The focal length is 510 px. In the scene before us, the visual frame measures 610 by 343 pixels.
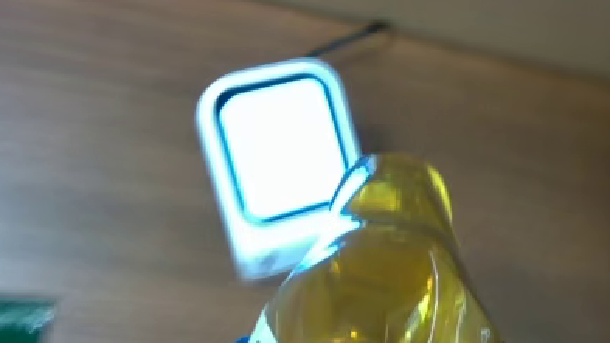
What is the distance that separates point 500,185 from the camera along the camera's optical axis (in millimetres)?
399

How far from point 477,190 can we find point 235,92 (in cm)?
21.1

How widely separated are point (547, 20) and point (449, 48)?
8.5 cm

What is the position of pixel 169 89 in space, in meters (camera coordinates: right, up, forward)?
(-0.101, 0.062, 0.400)

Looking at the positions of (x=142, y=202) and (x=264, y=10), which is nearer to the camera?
(x=142, y=202)

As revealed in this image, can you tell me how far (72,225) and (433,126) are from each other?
10.93 inches

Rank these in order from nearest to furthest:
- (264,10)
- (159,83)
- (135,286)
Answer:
(135,286) < (159,83) < (264,10)

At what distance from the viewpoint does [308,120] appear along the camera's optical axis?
313 millimetres

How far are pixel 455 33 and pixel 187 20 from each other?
0.221 metres

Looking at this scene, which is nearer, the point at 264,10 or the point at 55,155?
the point at 55,155

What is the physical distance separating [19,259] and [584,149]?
44.3 centimetres

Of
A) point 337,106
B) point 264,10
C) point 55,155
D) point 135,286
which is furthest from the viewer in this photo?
point 264,10

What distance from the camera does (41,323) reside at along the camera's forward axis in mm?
341

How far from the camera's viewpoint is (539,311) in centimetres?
37.0

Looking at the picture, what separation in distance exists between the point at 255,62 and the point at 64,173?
160 millimetres

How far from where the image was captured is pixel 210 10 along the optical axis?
1.391 feet

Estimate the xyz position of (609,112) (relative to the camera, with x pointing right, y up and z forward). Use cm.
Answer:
(28.0, 5.5, 43.0)

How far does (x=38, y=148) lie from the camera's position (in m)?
0.378

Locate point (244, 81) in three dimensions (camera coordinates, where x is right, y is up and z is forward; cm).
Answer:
(-3.5, 5.3, 30.7)

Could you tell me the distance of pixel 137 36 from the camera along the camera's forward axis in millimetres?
411

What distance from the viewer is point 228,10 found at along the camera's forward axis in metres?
0.426

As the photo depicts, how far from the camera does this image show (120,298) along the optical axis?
35.1 centimetres
